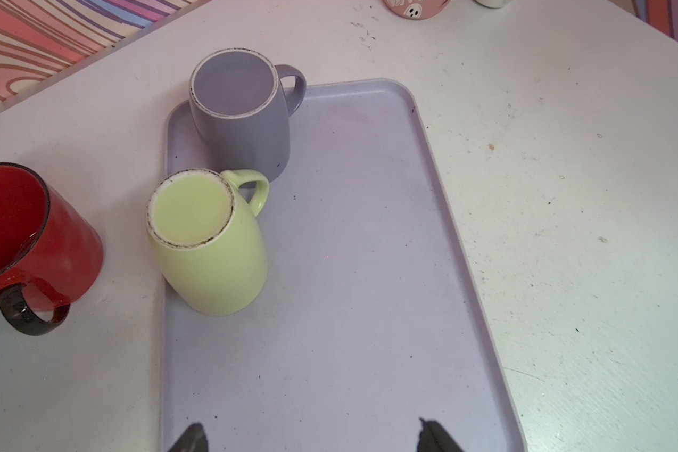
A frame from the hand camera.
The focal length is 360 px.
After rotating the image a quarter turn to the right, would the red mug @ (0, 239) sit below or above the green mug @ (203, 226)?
above

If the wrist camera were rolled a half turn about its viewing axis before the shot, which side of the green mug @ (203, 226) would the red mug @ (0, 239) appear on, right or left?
right

